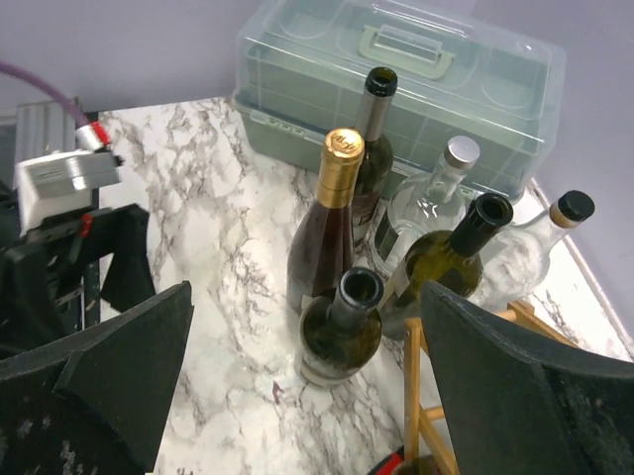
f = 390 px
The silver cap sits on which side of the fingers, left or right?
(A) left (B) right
(B)

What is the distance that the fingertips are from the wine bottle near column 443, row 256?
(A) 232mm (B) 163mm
(A)

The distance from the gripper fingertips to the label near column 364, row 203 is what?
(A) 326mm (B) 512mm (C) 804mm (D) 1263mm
(A)

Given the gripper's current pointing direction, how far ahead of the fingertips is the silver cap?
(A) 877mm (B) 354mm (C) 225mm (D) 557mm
(C)

